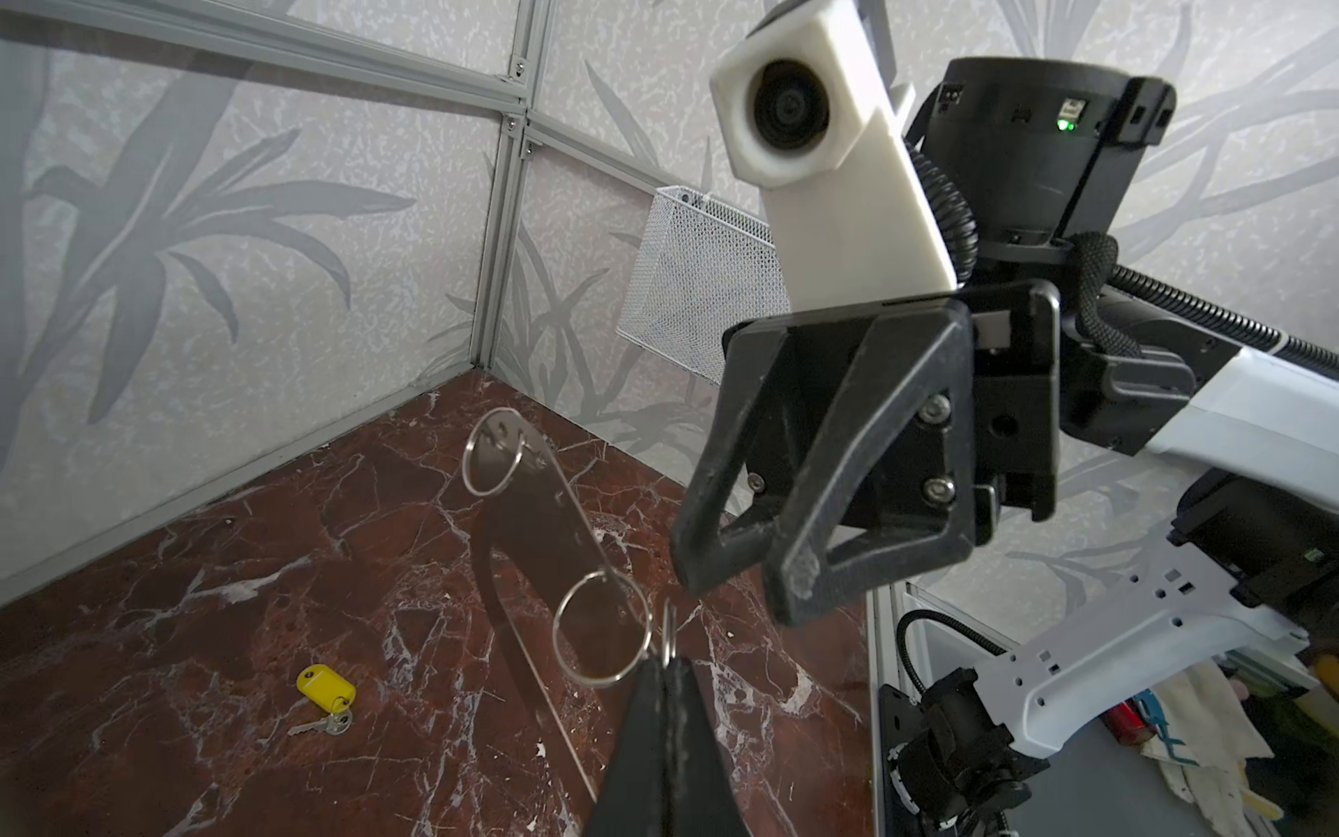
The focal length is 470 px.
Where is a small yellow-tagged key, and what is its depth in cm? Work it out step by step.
Position in the image: (332, 692)
Endpoints: (303, 670), (349, 705)
Size in pixels = √((349 − 303)² + (705 − 670)²) = 58 px
True size ≈ 4.8 cm
Distance from the camera = focal length × true size ÷ size in pixels = 470 × 4.8 ÷ 58 = 38.9 cm
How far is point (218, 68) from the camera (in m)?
0.36
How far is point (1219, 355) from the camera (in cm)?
19.3
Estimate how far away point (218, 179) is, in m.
0.40
